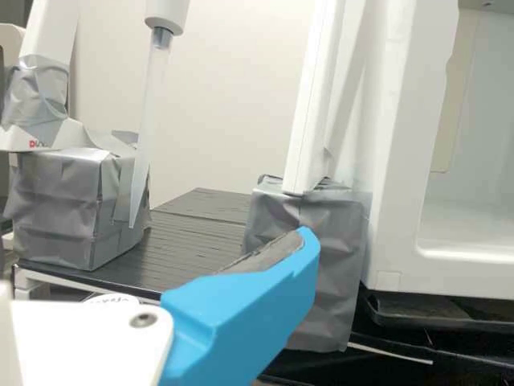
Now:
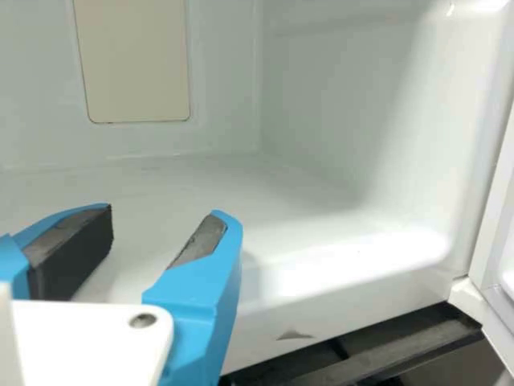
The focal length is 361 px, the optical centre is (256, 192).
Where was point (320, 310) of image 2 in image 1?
out of view
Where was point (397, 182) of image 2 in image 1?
out of view
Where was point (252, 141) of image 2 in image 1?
[491, 196]
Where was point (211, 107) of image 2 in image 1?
[464, 167]
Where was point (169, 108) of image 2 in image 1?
[434, 164]
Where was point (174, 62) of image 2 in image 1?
[446, 134]
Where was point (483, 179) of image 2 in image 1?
out of view
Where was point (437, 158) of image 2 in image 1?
out of view
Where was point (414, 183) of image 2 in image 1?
out of view
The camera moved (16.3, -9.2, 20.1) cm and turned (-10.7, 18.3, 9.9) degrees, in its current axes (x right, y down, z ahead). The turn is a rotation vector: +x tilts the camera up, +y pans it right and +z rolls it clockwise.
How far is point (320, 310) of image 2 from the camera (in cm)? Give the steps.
Same point in image 1: out of view, so can't triangulate
Depth by eye ≈ 18.1 cm
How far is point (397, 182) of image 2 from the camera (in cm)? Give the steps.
Same point in image 1: out of view, so can't triangulate
Depth by eye ≈ 24.1 cm
